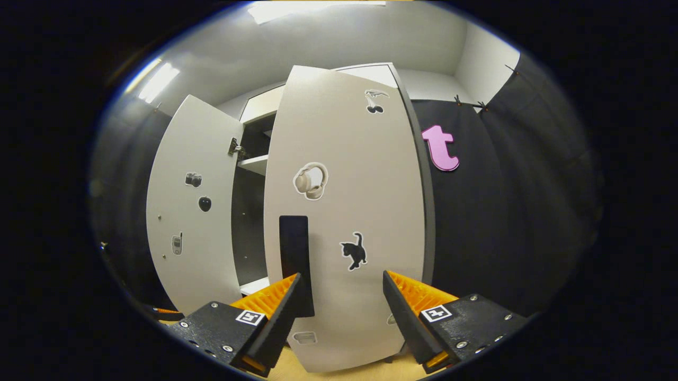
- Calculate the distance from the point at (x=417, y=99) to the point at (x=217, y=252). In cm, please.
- 123.5 centimeters
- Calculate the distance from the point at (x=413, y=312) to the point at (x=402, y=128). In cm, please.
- 28.1 centimeters
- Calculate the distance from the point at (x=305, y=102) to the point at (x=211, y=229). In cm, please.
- 41.0 centimeters
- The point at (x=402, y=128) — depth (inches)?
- 9.9 inches
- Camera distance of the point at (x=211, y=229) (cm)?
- 34.4 centimeters
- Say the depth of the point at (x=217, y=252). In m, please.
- 0.350 meters
